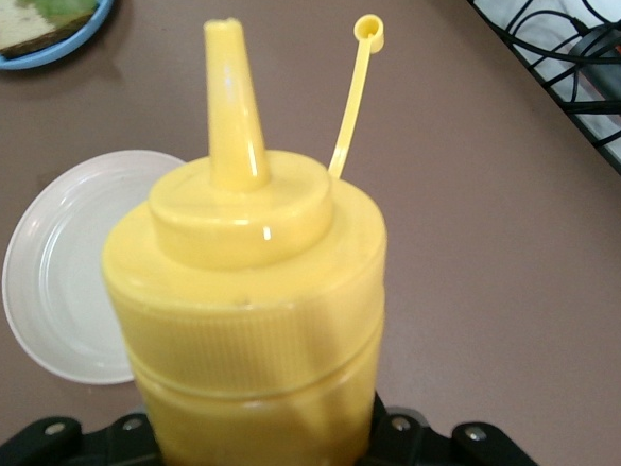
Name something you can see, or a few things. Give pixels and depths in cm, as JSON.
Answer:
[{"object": "cream plate", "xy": [62, 271], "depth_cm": 36.4}, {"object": "bottle", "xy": [251, 318], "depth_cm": 6.5}, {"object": "blue plate", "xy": [87, 33], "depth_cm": 42.1}]

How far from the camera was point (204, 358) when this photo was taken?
69 millimetres

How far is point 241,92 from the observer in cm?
7.4

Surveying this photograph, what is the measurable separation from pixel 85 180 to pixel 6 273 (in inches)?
3.97

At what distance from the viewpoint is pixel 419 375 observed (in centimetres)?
32.1

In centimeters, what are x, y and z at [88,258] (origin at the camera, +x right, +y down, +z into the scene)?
(-19.8, 2.3, 36.6)

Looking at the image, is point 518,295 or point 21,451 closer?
point 21,451

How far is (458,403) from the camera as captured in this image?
31.4 cm

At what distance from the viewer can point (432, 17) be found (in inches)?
16.49

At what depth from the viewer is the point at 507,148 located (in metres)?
0.37

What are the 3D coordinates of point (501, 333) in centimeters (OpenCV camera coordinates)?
(15.3, 8.1, 32.6)

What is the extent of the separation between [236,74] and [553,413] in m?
0.35

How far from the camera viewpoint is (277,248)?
6.9 centimetres

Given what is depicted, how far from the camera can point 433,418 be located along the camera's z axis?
0.31 metres

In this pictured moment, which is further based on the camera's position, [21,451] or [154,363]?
[21,451]

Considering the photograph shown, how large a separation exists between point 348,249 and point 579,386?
1.086 ft

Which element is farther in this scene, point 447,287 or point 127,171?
point 127,171

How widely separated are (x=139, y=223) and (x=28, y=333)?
13.11 inches
